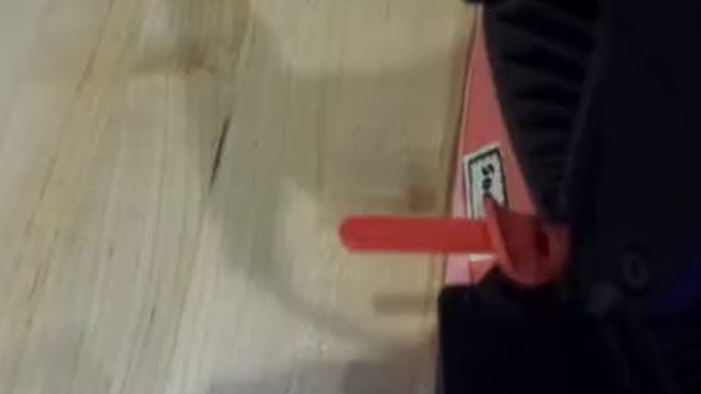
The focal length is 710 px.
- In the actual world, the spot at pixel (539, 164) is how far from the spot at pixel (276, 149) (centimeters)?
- Looks like 15.9 cm.
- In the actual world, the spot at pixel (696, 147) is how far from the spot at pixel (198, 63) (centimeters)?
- Looks like 25.3 cm.
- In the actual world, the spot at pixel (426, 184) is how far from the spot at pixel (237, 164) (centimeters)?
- Looks like 7.8 cm.
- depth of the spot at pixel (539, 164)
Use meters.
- About 0.156 m from the camera.
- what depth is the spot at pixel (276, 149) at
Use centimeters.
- Approximately 29.8 cm.
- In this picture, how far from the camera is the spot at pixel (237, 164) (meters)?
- 0.298 m.
